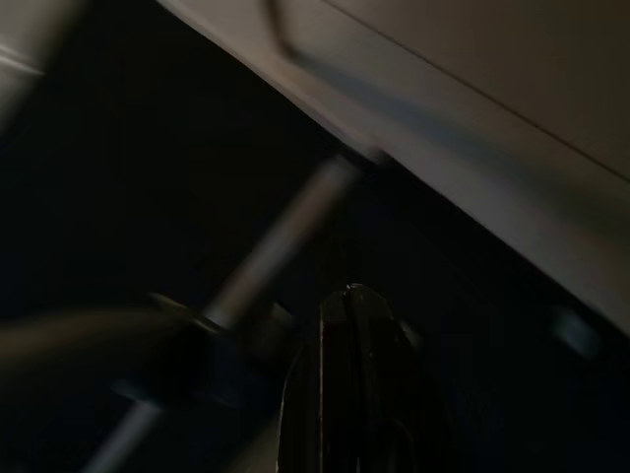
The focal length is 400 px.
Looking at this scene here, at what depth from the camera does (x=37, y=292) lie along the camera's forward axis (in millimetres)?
888

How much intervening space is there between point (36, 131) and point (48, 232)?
0.244 m

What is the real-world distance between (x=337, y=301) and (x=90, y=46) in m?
1.084

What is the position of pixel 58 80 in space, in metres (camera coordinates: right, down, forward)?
(-0.607, -0.359, 0.938)

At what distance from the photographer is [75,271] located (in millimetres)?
880

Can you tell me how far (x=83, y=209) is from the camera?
89.4cm

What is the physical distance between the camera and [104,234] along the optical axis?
2.882 feet

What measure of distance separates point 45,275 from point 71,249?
0.271 ft

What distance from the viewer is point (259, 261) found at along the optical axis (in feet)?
2.561

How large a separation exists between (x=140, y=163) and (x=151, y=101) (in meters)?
0.138

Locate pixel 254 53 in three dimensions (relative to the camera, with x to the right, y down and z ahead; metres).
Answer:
(-0.121, -0.353, 0.787)

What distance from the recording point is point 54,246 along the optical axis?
896 millimetres

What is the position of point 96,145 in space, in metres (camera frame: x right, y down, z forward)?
(-0.495, -0.197, 0.899)

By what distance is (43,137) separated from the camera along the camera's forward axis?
3.048 feet

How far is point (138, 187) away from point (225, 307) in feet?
1.108

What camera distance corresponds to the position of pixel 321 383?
2.91 inches

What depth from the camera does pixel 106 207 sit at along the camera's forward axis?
88.2 centimetres

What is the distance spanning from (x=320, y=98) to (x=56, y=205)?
0.653m
